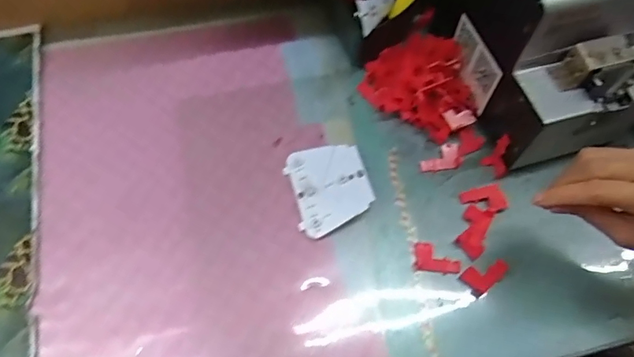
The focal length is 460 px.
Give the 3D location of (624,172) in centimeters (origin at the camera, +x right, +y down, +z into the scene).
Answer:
(19.5, -0.4, 28.7)

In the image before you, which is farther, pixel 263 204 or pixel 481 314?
pixel 263 204

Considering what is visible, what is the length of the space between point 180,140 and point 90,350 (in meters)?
0.20

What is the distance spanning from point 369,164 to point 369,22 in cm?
12.6

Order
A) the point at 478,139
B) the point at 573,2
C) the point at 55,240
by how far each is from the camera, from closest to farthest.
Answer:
the point at 573,2, the point at 55,240, the point at 478,139

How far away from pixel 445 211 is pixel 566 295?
0.12m

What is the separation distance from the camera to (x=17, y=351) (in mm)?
346

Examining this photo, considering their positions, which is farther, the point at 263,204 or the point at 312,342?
the point at 263,204

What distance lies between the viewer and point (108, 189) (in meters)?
0.41

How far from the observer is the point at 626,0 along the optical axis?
1.112ft

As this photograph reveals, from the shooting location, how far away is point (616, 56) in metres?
0.35

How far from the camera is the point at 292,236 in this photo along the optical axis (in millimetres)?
394

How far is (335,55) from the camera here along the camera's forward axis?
477 mm

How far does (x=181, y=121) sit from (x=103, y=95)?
84 mm

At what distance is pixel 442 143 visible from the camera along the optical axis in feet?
1.44

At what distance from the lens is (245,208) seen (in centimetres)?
40.9

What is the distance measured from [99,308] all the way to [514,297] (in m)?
0.33

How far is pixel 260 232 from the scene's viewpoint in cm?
39.7

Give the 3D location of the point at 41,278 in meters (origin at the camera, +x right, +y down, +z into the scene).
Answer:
(-0.222, 0.080, 0.372)

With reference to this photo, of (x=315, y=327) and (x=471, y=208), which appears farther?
(x=471, y=208)

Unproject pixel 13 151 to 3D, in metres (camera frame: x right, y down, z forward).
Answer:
(-0.276, -0.025, 0.423)

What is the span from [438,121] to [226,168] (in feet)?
0.67

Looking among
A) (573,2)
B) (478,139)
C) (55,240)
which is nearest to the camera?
(573,2)
